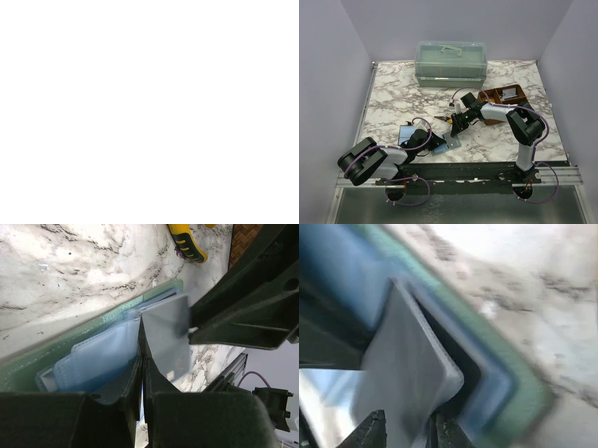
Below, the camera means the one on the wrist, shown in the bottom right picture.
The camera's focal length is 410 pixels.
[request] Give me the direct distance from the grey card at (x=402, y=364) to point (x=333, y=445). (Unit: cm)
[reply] About 11.7cm, straight-line.
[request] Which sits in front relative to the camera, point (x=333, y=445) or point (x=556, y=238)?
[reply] Point (x=556, y=238), it seems.
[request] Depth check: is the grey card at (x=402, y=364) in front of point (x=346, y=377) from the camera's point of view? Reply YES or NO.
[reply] YES
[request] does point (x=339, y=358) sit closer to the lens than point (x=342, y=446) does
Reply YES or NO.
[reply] NO
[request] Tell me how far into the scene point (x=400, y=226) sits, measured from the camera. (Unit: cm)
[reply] Point (x=400, y=226) sits about 16.2cm away.
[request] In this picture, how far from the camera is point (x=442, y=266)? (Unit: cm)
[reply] I'd say 15.2cm.
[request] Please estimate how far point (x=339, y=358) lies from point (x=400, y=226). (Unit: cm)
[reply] Somewhere around 6.0cm.
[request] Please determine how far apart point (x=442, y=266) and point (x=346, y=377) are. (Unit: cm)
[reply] Estimated: 8.6cm.
